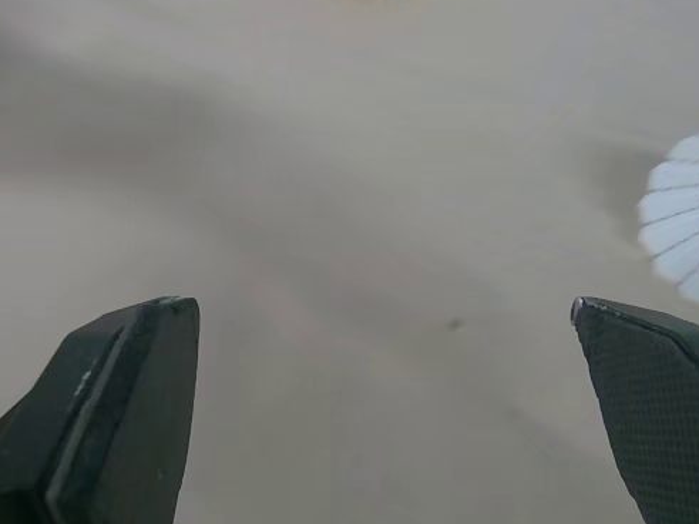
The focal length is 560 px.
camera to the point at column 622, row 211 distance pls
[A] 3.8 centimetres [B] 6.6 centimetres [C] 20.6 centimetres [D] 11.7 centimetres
[C] 20.6 centimetres
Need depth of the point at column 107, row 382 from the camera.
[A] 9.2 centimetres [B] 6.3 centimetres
[B] 6.3 centimetres
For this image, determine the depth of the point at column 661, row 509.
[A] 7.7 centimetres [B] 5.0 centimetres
[A] 7.7 centimetres
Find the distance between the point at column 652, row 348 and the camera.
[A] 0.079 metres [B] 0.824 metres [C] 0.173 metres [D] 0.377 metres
[A] 0.079 metres
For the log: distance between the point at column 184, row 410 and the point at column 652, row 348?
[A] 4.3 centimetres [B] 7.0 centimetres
[B] 7.0 centimetres
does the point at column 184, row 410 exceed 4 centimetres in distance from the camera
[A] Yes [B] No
[A] Yes
